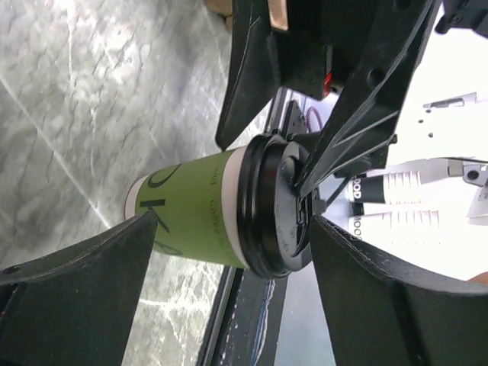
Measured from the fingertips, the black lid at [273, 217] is 21 millimeters away.
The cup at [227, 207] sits 12 millimeters from the gripper's fingertips.
